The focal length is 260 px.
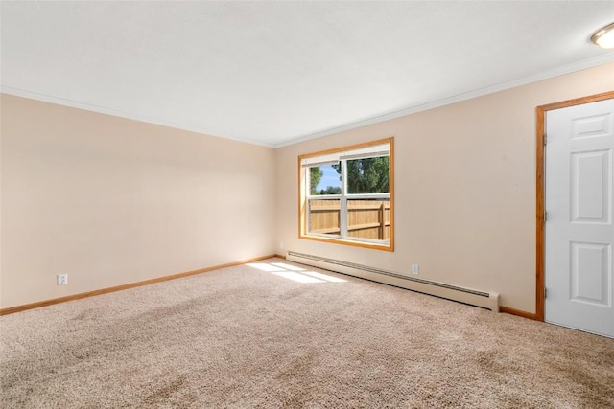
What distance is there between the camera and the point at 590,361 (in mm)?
1896

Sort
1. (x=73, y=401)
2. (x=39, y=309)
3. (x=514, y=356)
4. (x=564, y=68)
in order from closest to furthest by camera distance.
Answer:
(x=73, y=401) → (x=514, y=356) → (x=564, y=68) → (x=39, y=309)

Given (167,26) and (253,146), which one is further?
(253,146)

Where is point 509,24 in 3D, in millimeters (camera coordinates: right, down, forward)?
(1389, -1234, 1806)

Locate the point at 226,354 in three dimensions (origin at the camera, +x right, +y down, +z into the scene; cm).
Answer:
(-61, 115, 202)

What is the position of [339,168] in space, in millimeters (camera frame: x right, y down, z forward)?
(558, -633, 4582)

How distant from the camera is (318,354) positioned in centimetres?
201

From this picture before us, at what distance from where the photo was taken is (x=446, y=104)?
3150mm

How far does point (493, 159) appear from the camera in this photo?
2818mm

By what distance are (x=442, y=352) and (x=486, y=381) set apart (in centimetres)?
34

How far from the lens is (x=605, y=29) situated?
184cm

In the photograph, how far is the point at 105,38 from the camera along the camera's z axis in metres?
1.91

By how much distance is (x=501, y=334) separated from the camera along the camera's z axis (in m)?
2.28

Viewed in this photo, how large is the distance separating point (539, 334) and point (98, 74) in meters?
4.60

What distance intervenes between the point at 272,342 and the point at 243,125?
3160mm

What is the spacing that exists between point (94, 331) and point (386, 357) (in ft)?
8.37

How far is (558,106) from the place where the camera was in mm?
2457

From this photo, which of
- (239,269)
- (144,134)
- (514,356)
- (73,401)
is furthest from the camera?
(239,269)

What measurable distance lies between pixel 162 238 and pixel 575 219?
4.84 meters

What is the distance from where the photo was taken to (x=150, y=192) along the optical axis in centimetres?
380

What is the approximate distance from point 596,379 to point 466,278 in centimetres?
134

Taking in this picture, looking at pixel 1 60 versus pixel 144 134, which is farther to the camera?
pixel 144 134

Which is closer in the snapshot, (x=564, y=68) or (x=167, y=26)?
(x=167, y=26)
